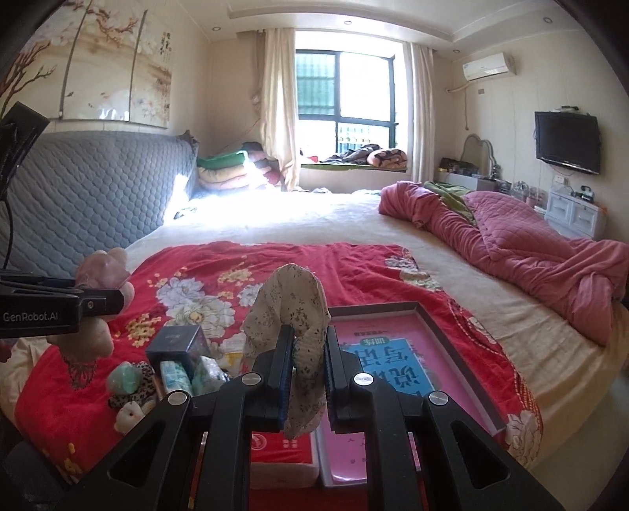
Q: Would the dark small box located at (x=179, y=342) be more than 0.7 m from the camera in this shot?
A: No.
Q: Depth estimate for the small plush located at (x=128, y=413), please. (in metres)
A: 0.18 m.
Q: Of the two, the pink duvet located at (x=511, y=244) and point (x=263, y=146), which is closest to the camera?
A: The pink duvet located at (x=511, y=244).
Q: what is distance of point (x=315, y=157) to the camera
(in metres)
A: 3.22 m.
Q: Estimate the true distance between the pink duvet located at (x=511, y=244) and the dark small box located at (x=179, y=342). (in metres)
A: 0.89 m.
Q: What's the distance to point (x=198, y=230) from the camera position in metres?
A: 1.00 m.
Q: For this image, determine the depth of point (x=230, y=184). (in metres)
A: 1.84 m.
